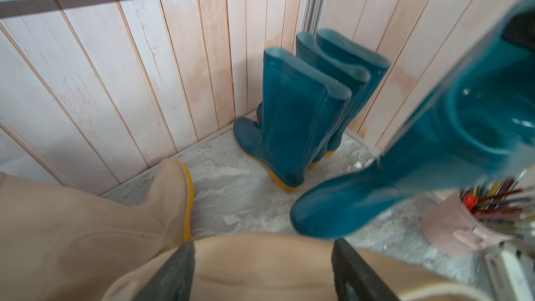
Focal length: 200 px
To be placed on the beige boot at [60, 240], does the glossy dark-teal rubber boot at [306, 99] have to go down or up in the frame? down
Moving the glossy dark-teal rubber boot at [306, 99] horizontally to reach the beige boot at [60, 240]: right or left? left
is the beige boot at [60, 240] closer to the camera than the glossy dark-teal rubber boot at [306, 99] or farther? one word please closer
